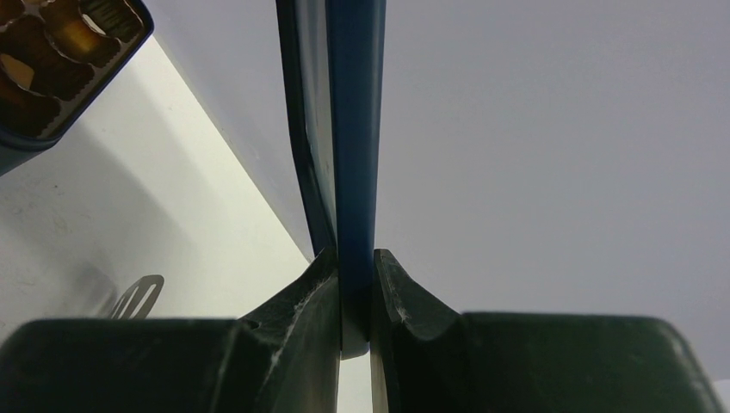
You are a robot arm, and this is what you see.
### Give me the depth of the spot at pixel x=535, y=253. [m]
~0.561 metres.

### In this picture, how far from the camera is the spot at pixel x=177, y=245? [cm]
~31.8 centimetres.

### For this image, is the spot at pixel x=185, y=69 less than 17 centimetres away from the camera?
No.

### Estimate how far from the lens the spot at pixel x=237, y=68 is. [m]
~0.447 metres.

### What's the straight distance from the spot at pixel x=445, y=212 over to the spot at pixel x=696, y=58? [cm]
~32.7 centimetres.

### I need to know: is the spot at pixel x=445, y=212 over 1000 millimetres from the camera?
No.

